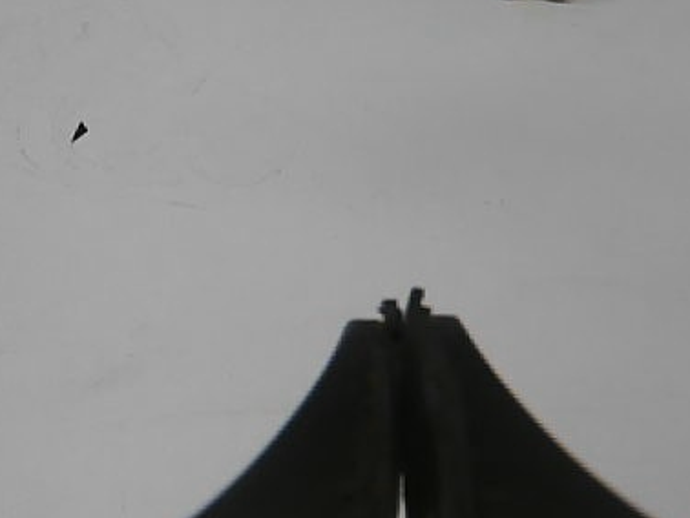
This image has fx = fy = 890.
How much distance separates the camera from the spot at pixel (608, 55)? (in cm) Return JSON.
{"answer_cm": 40.7}
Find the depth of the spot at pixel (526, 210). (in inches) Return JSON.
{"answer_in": 14.5}
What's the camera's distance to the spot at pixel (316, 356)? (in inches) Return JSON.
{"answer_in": 13.4}
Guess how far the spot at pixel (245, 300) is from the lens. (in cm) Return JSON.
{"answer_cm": 34.9}
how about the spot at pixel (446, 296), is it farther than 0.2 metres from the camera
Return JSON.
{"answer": true}
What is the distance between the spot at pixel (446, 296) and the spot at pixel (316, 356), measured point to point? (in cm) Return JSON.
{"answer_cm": 5.6}
